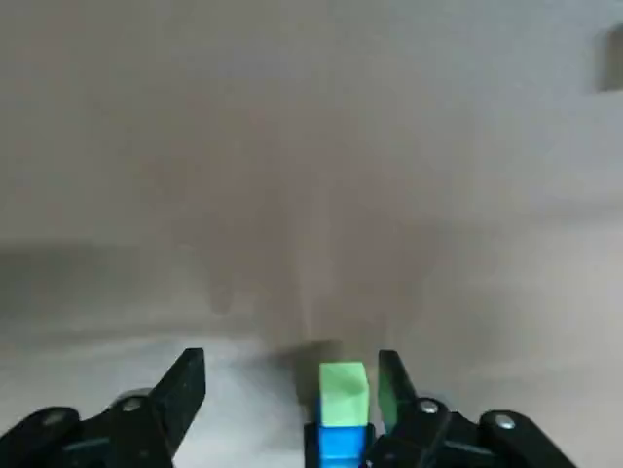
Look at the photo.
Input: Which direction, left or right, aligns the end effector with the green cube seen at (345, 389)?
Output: right
